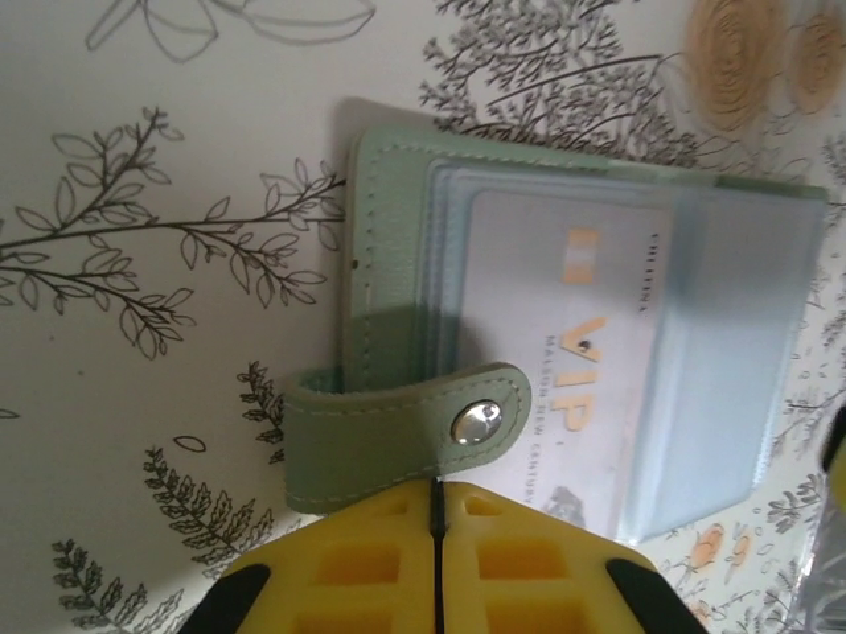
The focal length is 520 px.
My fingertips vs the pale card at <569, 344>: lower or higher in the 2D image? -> Lower.
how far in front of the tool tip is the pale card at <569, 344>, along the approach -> 0.028 m.
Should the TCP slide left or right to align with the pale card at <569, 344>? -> Right.
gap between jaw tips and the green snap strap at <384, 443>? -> 0.018 m.
